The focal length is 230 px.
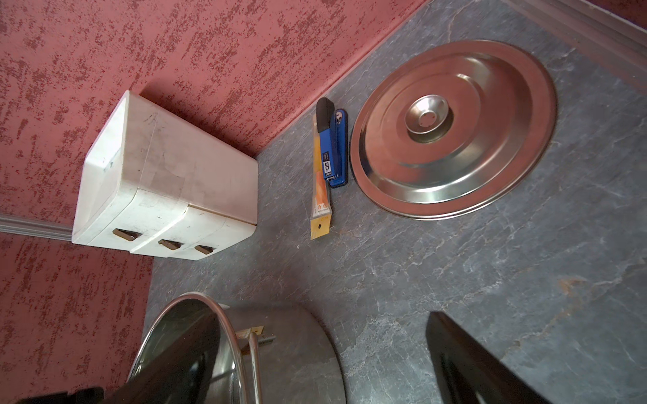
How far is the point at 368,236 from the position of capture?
1.132 ft

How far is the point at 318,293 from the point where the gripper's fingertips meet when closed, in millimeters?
288

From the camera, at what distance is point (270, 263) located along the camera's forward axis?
45.6 centimetres

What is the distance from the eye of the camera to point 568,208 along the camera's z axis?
224 millimetres

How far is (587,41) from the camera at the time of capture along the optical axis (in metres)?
0.26

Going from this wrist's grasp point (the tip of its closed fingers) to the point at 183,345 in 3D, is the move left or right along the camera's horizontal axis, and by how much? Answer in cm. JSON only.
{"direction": "left", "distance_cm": 4.6}

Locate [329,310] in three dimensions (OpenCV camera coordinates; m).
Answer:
(0.016, 0.161, 0.347)

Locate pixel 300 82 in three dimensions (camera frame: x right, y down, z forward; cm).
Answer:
(-4.3, -24.1, 51.1)

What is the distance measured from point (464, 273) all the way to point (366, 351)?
0.511 ft

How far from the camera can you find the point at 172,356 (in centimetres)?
7.0

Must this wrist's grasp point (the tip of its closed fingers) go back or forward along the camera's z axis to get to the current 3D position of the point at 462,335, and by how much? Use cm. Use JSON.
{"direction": "back", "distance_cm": 1.8}

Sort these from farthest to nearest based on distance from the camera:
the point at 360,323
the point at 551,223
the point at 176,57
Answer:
1. the point at 176,57
2. the point at 360,323
3. the point at 551,223

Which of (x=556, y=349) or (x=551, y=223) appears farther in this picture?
(x=551, y=223)

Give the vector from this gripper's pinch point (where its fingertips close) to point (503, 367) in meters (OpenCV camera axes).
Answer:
(0.052, -0.005, -0.031)

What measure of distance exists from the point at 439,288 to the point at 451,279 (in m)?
0.02

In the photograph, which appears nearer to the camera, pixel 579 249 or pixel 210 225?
pixel 579 249

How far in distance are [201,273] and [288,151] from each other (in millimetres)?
379

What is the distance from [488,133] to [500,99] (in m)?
0.04

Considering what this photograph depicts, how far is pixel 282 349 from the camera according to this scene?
262mm

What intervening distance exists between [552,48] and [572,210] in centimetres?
18.9

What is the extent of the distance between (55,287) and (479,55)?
43.52 inches

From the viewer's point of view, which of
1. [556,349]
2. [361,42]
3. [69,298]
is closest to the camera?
[556,349]

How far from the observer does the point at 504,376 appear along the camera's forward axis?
0.06 meters

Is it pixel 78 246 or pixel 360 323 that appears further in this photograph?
pixel 78 246

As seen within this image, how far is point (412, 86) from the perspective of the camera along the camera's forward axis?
359 mm

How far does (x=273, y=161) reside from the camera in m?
0.55

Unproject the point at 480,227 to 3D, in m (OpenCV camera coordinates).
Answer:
(0.187, 0.033, 0.263)
